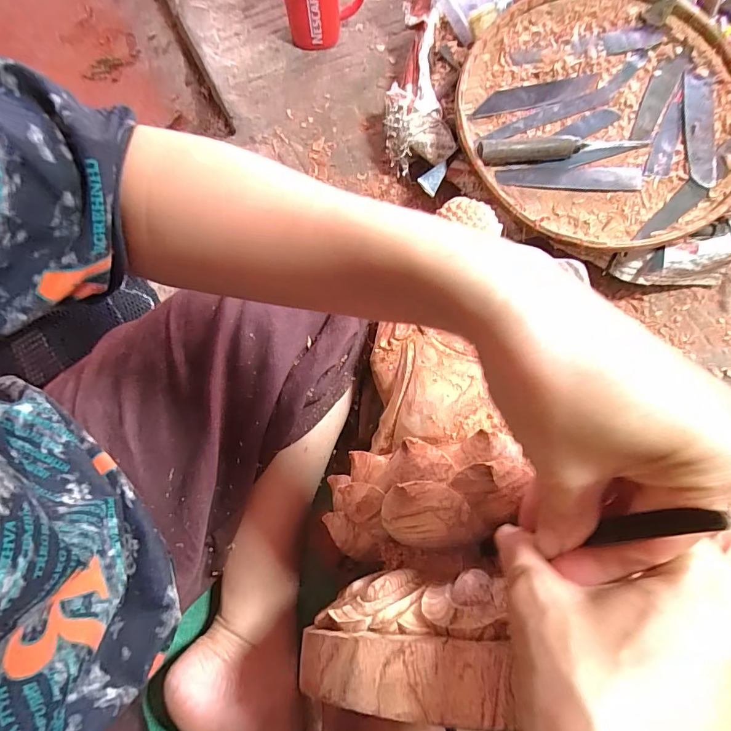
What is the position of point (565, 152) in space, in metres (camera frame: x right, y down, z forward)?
(0.202, -0.215, 0.414)

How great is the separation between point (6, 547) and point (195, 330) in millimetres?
182

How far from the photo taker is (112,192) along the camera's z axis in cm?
17.9

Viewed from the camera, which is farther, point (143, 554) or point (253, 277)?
point (143, 554)

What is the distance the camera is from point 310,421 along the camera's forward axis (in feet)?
1.084

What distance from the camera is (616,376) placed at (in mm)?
116

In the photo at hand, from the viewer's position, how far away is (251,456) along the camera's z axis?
31.0cm

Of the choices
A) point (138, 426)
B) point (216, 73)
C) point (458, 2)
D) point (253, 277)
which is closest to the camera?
point (253, 277)

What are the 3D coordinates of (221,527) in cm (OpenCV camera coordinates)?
(-11.3, 12.7, 32.3)

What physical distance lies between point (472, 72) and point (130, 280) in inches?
16.56

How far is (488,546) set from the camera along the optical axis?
8.64 inches

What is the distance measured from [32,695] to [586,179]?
553mm

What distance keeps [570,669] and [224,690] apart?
294 mm

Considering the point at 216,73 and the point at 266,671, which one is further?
the point at 216,73

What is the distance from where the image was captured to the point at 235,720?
0.302 metres

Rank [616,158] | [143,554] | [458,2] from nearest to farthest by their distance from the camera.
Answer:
1. [143,554]
2. [616,158]
3. [458,2]

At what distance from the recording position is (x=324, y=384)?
1.028ft

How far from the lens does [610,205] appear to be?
1.352 feet

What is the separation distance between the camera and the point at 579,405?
120 millimetres

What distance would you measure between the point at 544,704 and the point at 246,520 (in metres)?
0.269

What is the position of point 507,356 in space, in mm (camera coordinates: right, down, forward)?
(44, -3, 126)

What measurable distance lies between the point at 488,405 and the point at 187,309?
0.784ft
